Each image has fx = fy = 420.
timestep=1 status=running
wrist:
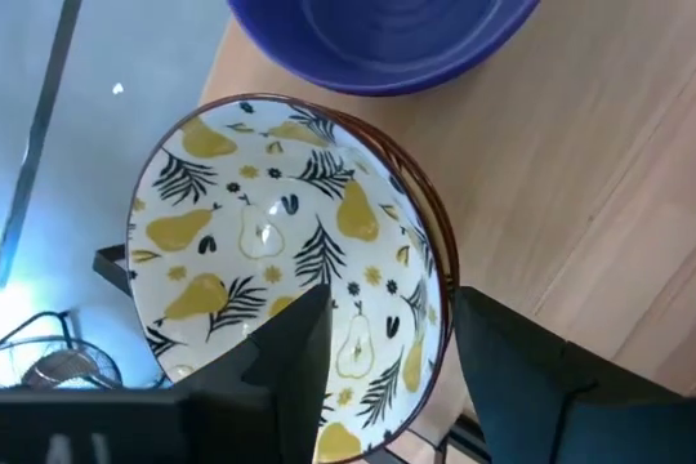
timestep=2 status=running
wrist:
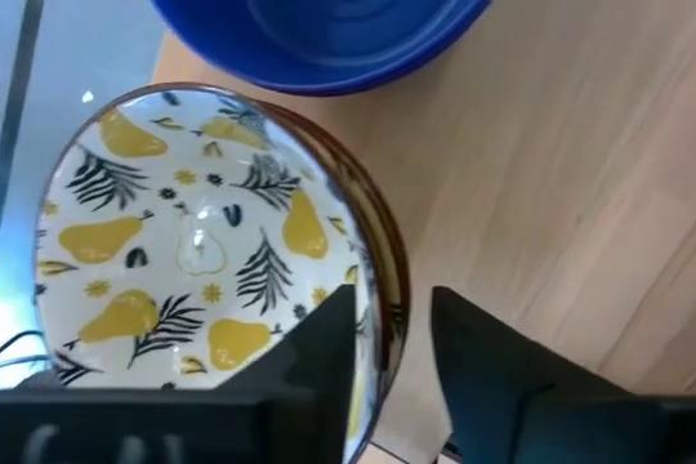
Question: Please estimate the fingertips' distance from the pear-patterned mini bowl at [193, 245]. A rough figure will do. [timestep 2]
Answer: 8 centimeters

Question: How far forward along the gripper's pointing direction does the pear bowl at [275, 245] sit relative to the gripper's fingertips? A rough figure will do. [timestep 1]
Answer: 6 centimeters

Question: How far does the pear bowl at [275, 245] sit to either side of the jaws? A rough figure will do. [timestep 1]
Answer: left: 5 centimeters

